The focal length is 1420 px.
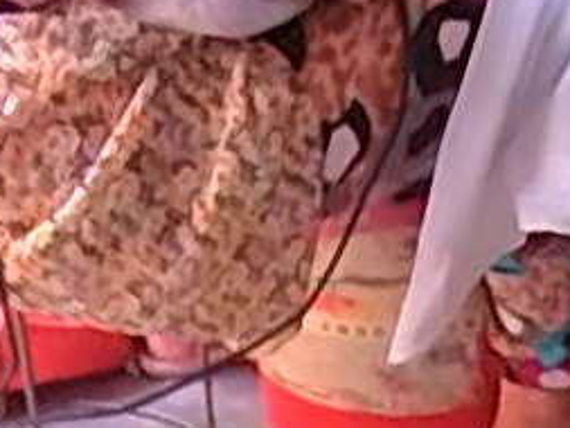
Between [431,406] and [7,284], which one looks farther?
[431,406]

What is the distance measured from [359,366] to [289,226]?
27.4cm

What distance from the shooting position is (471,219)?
3.224ft

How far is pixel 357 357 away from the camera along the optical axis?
1157mm

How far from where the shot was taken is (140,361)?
133.2cm

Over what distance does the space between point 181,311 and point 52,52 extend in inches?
7.47

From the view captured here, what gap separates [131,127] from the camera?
84.5cm

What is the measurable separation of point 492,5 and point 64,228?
0.34m

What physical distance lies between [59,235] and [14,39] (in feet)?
0.39

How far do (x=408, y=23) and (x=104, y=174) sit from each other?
225mm

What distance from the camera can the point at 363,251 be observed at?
1.11 m

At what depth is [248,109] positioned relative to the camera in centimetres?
86.8

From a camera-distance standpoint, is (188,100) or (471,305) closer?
(188,100)

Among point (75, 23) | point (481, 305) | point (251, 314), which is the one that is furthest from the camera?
point (481, 305)

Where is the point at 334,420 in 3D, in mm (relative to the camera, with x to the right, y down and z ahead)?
(41, 173, 1201)

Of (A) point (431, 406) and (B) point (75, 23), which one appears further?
(A) point (431, 406)

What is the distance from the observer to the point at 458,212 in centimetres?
99.2

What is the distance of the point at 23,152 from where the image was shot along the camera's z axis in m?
0.84

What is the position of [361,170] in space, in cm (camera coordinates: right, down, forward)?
(5.0, -2.9, 93.6)

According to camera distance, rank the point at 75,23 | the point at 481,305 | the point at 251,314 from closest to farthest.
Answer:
the point at 75,23, the point at 251,314, the point at 481,305

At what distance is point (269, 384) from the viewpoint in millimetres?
1216

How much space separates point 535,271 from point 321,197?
19.8 cm

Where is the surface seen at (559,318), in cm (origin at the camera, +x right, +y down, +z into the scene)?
(20.2, 7.7, 106.8)
